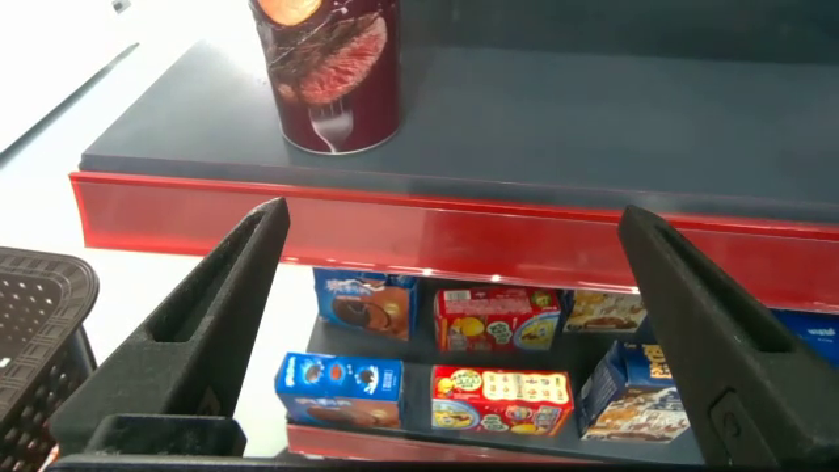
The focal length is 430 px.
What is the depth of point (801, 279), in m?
0.202
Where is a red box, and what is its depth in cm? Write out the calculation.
Pixel: (496, 400)
Edges: (432, 397), (572, 404)
Apparent size = sqrt((572 - 432)**2 + (404 - 397)**2) = 140 px
Physical size ~ 15.6 cm
Depth = focal length * physical size / apparent size = 430 * 15.6 / 140 = 47.9 cm
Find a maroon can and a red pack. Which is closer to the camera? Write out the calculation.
Maroon can: pixel (331, 38), depth ~ 18.1 cm
Red pack: pixel (490, 319), depth ~ 55.6 cm
Comparison: 18.1 < 55.6
Closer to the camera: maroon can
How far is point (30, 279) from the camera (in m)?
0.253
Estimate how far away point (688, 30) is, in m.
0.309
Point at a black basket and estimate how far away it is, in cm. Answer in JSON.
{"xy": [47, 281], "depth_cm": 25.0}
